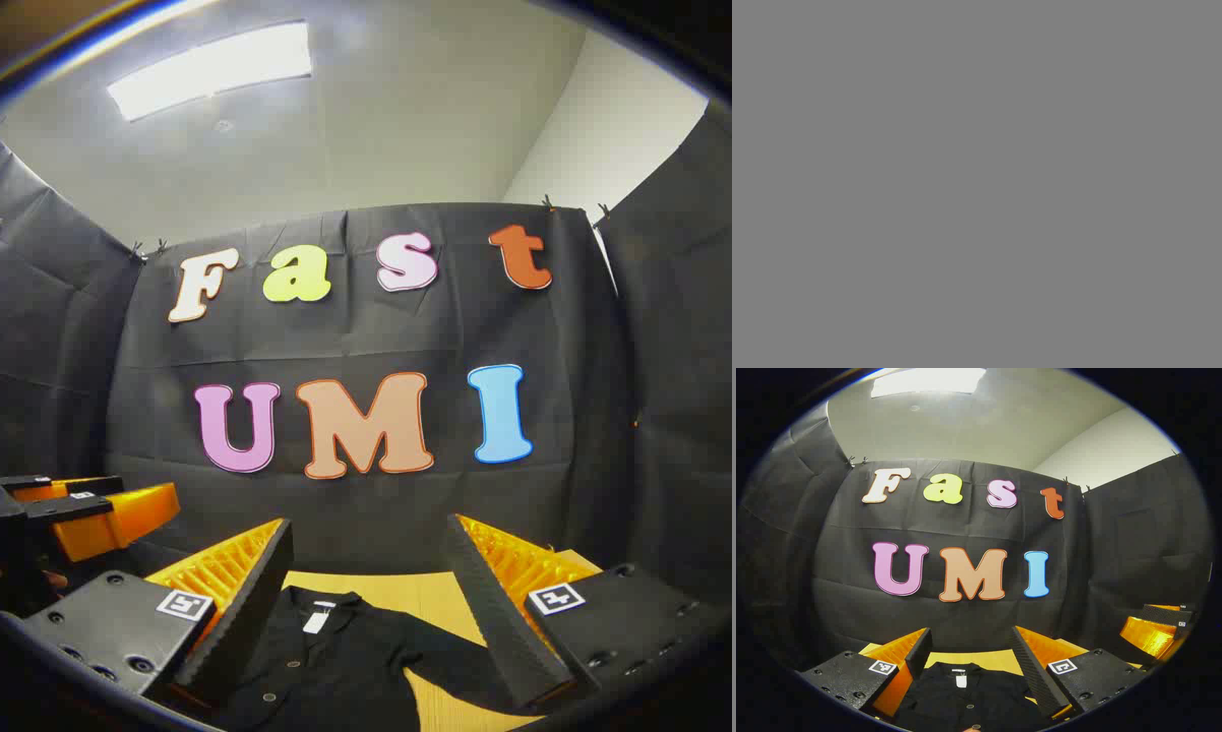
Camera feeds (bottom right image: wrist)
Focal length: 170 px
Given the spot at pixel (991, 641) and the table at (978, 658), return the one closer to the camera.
table at (978, 658)
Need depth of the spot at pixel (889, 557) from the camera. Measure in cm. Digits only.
70.8
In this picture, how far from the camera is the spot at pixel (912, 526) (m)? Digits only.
0.757
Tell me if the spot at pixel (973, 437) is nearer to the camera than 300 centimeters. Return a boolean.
true
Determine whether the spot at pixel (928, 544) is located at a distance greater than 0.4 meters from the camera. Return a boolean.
true
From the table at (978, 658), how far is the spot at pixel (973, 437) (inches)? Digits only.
96.3
